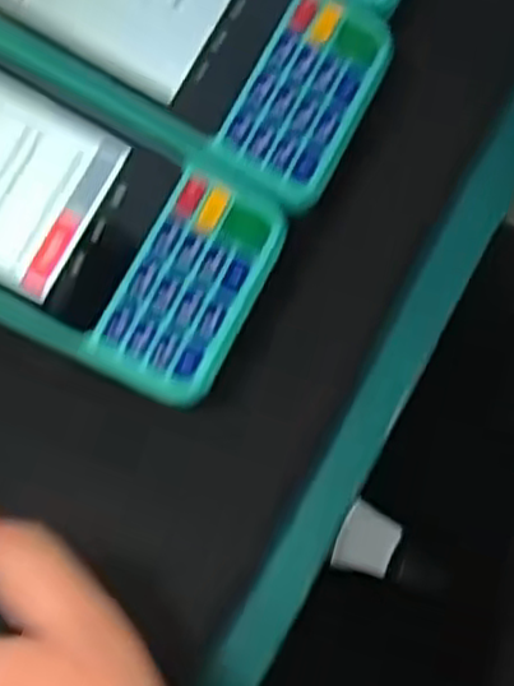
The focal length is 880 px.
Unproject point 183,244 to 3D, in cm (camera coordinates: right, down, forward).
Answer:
(-2.4, -3.2, 28.1)

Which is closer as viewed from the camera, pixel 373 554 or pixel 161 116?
pixel 161 116

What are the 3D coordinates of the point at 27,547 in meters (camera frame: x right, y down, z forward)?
(-0.064, 0.056, 0.253)

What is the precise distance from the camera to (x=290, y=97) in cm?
29.2

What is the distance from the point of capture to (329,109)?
0.29 meters

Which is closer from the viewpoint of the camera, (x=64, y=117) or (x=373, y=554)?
(x=64, y=117)

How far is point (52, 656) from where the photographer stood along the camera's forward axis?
0.24 metres

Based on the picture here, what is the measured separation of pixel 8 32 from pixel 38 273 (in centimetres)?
7.7

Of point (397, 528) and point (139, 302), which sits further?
point (397, 528)

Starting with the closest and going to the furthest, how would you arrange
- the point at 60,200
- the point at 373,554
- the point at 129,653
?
the point at 129,653
the point at 60,200
the point at 373,554

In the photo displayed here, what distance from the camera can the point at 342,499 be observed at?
30.4 cm

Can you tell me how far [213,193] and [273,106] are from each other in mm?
36

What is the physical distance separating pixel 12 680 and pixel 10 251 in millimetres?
121

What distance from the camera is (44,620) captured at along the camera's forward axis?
243 millimetres

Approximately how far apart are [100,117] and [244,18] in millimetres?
60

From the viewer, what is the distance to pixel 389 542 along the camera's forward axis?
1.861 ft

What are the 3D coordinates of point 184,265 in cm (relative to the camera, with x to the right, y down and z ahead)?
(-2.3, -2.5, 28.1)

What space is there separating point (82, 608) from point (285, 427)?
3.70 inches

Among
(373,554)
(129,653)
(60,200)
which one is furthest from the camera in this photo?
(373,554)

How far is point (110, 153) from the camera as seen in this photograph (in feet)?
0.92

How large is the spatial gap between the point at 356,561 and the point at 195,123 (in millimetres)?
361

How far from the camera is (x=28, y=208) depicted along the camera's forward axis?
0.28m

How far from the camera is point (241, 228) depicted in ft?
0.94
